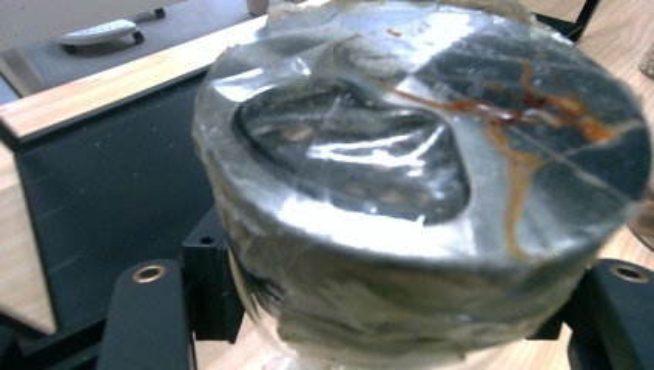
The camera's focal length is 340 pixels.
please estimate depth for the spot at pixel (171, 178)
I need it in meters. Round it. About 0.22 meters from the camera.
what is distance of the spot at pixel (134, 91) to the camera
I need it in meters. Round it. 0.33 meters, roughly.
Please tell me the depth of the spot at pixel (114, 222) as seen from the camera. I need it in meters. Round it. Looks like 0.20 meters.
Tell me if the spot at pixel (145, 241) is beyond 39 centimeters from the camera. Nope
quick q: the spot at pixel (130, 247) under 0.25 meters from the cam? Yep
